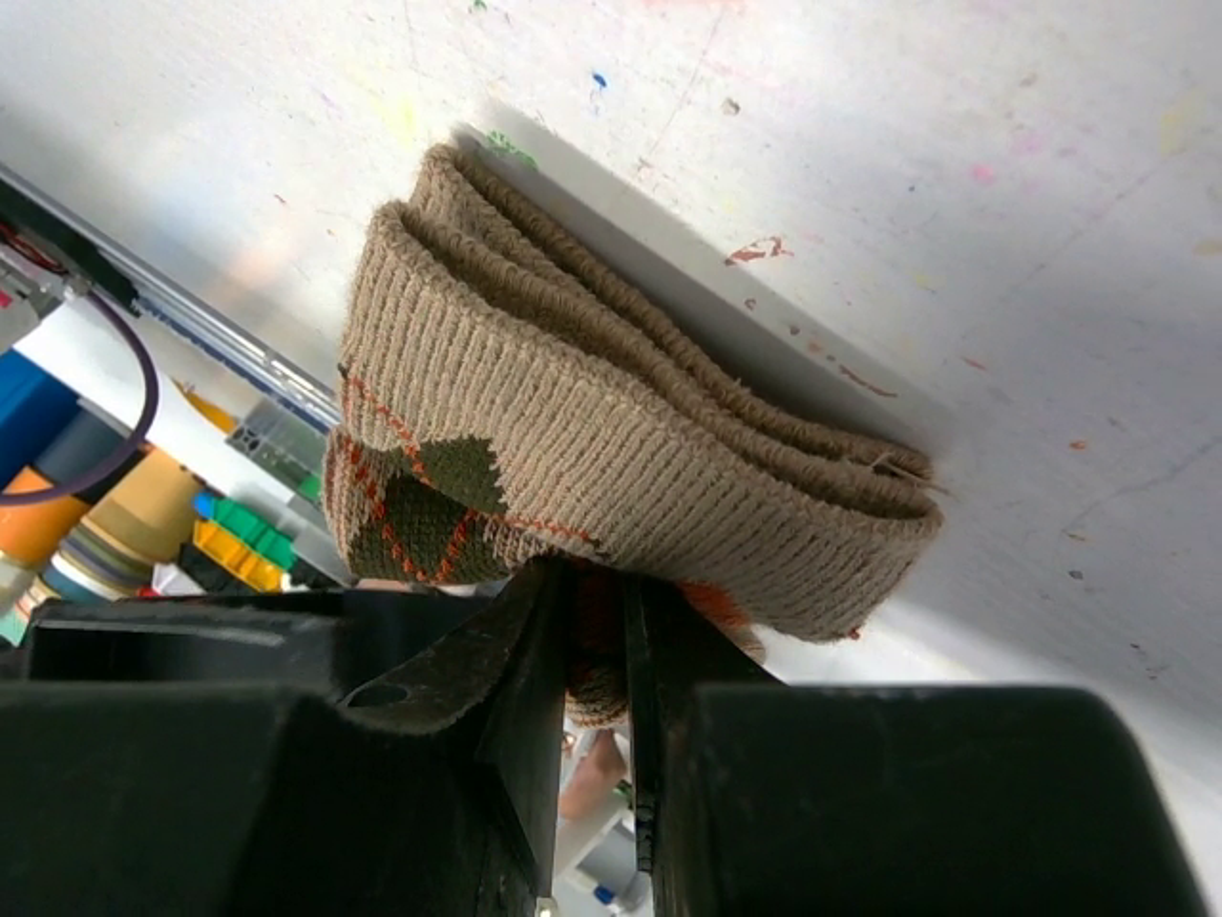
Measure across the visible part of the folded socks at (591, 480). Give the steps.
Actual span ≈ 7.1 cm
Edges: (347, 319), (831, 640)
Span in pixels = √((831 - 347)² + (640 - 319)²) = 581 px
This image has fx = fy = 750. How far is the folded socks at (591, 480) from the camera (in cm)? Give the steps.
Depth = focal length · actual span / span in pixels = 750 · 7.1 / 581 = 9.2 cm
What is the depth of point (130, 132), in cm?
16.1
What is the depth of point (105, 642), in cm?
16.7
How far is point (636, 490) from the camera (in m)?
0.090
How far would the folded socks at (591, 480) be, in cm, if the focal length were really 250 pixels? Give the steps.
Depth = focal length · actual span / span in pixels = 250 · 7.1 / 581 = 3.1 cm
